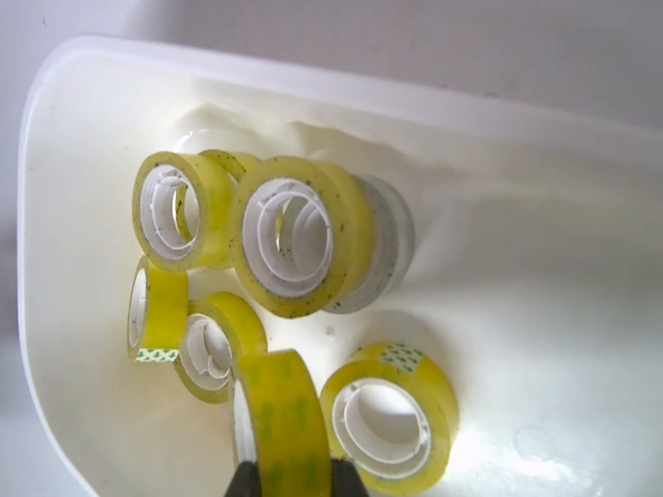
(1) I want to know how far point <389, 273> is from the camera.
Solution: Estimated at 12.6 cm.
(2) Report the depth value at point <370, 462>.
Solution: 14.1 cm from the camera.
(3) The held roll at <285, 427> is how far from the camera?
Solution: The camera is 8.5 cm from the held roll at <285, 427>.
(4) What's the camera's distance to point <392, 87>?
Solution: 7.4 cm, roughly.
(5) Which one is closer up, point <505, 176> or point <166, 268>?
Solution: Point <505, 176> is closest.
